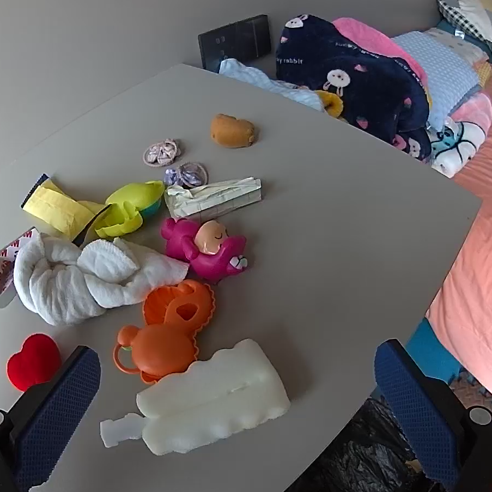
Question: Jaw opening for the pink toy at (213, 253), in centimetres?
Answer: The pink toy at (213, 253): about 3.7 centimetres.

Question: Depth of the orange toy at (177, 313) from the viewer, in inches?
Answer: Roughly 8.3 inches.

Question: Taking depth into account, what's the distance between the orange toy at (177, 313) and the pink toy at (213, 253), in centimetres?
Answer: 4.7 centimetres

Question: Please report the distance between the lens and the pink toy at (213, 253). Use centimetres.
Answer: Somewhere near 22.6 centimetres.

